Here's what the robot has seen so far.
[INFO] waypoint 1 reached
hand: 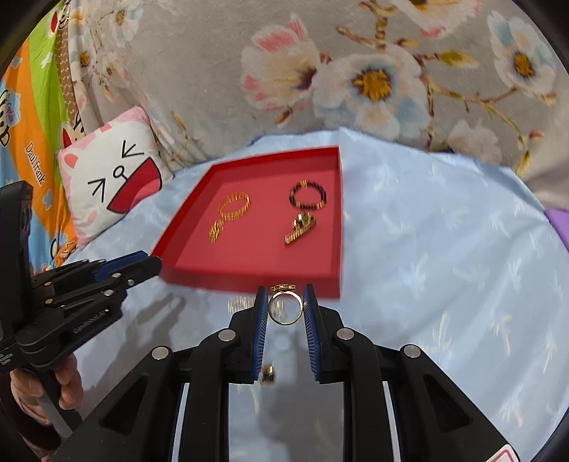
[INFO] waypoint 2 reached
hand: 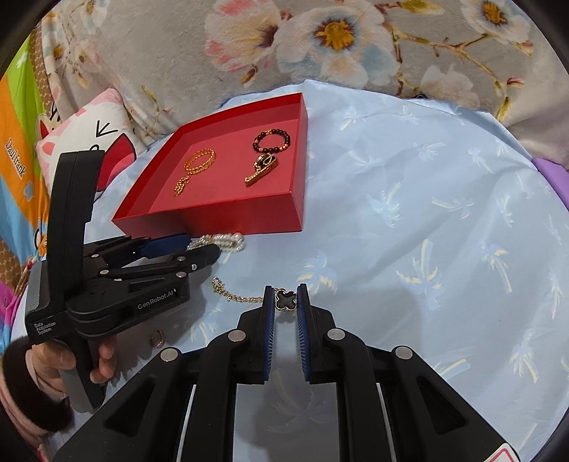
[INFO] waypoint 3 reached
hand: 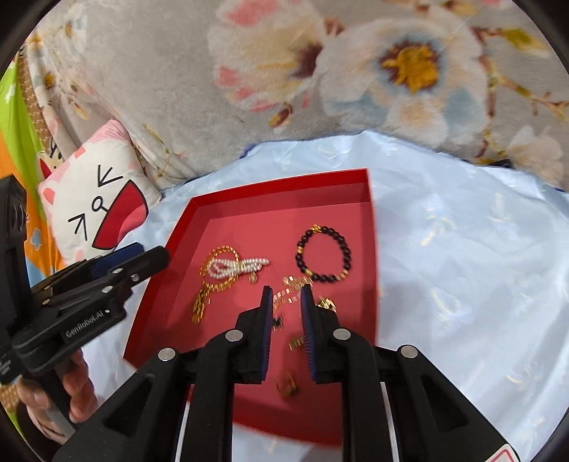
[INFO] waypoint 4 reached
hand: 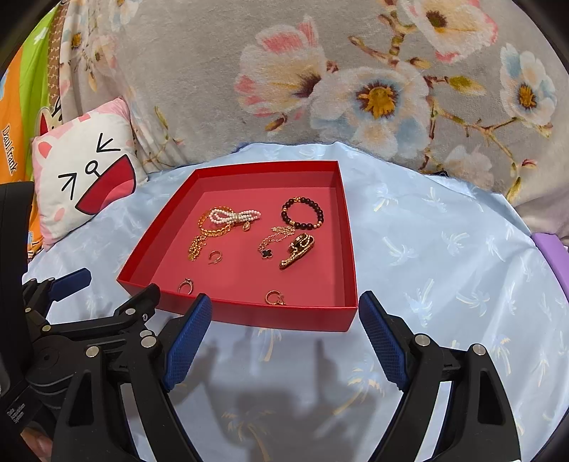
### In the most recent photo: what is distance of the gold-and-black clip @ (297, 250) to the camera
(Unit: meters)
The depth of the gold-and-black clip @ (297, 250) is 0.249m.

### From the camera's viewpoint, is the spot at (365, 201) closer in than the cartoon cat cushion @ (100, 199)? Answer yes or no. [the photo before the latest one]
Yes.

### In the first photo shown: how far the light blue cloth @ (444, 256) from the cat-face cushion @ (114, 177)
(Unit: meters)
The direct distance between the light blue cloth @ (444, 256) and the cat-face cushion @ (114, 177) works out to 0.722m.

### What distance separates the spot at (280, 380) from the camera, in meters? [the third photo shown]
Measured from the camera, the spot at (280, 380) is 0.163m away.

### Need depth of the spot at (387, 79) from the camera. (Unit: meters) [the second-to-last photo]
The picture puts the spot at (387, 79) at a depth of 0.181m.

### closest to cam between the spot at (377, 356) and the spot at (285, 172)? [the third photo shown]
Of the spot at (285, 172) and the spot at (377, 356), the one nearer the lens is the spot at (377, 356).

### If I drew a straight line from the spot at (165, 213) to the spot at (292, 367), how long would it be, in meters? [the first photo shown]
Taking depth into account, the spot at (165, 213) and the spot at (292, 367) are 0.405m apart.

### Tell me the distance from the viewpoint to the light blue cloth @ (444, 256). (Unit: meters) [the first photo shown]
Looking through the camera, the light blue cloth @ (444, 256) is about 0.208m away.

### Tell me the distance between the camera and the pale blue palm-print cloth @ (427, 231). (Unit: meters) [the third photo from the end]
From the lens, the pale blue palm-print cloth @ (427, 231) is about 0.165m away.

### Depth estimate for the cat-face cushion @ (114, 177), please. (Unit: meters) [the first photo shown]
The estimated depth of the cat-face cushion @ (114, 177) from the camera is 0.449m.

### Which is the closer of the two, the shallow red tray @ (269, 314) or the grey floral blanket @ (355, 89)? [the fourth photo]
Comparing the shallow red tray @ (269, 314) with the grey floral blanket @ (355, 89), the nearer to the camera is the shallow red tray.

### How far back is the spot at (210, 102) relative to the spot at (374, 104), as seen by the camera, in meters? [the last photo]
The additional distance from the camera to the spot at (210, 102), beyond the spot at (374, 104), is 0.078m.

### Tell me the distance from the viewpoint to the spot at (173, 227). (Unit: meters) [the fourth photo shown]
As far as I can tell, the spot at (173, 227) is 0.296m from the camera.

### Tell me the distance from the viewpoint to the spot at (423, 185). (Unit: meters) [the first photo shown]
The range from the camera to the spot at (423, 185) is 0.276m.

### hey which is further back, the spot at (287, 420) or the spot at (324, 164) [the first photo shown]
From the camera's viewpoint, the farther of the spot at (287, 420) and the spot at (324, 164) is the spot at (324, 164).

